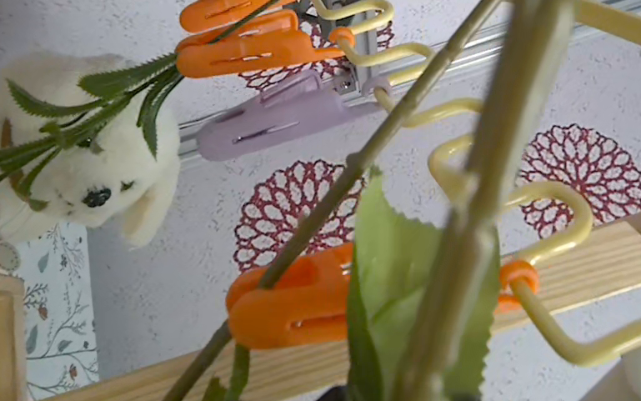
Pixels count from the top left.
1. Which is nearest the camera out of pixel (480, 328) and pixel (624, 132)?
pixel (480, 328)
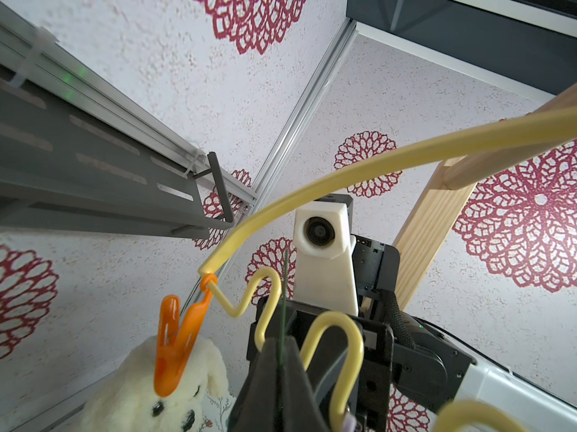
2. Which is nearest the camera out of pixel (340, 212) and pixel (137, 81)?
pixel (340, 212)
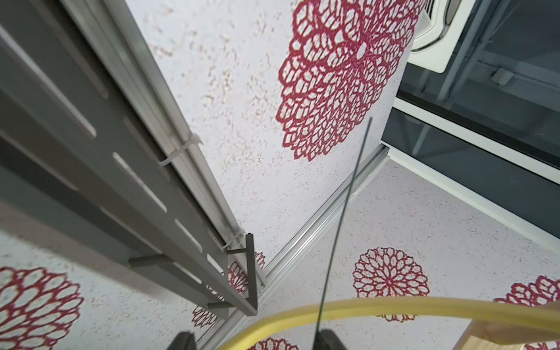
3. Which is nearest the camera out of pixel (260, 154) and pixel (39, 233)?
pixel (39, 233)
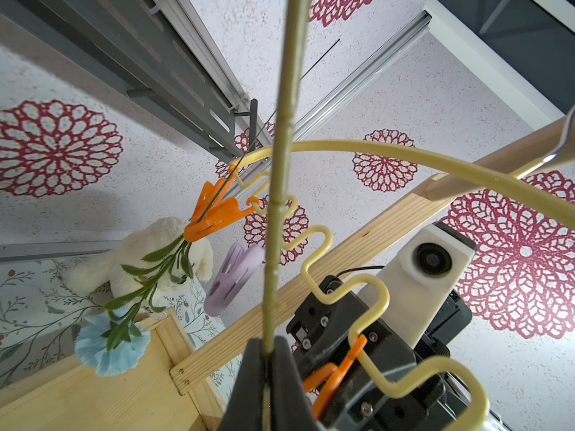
4. Which is nearest the camera out of pixel (257, 396) and pixel (472, 250)?
pixel (257, 396)
